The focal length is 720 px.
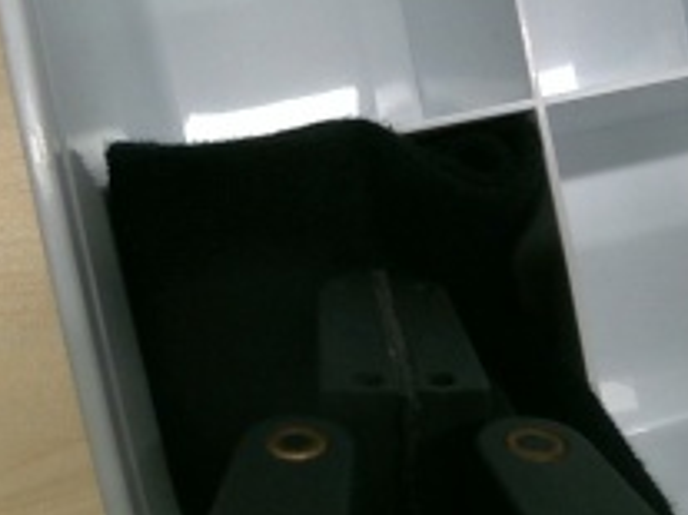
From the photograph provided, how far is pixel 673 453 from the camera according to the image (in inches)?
6.05

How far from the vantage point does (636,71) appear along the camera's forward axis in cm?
16.2

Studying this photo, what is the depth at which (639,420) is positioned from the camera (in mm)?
161

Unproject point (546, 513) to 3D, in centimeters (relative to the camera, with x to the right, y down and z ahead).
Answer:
(1.7, 2.2, 6.1)

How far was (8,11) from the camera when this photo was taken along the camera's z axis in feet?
0.23

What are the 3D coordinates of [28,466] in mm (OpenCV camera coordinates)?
(-66, 44, 145)

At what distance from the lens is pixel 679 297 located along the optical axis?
162 millimetres

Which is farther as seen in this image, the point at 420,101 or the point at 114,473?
the point at 420,101

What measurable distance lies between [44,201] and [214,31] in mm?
89

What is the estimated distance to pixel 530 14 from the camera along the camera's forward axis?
15.9 centimetres

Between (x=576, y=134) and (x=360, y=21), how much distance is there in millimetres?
52

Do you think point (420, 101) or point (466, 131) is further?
point (420, 101)

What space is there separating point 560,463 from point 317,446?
0.074ft

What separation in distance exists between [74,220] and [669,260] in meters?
0.13

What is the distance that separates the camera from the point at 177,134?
0.484ft

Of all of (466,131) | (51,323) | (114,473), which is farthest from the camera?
(51,323)

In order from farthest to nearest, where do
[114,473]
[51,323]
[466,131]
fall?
[51,323]
[466,131]
[114,473]

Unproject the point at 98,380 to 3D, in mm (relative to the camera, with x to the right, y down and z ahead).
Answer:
(-25, 12, 71)

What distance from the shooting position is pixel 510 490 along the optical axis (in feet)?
0.21

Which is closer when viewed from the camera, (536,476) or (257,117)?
(536,476)

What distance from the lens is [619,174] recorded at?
16.0 cm

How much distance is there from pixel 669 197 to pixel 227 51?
10.0 cm

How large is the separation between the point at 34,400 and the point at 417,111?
100mm
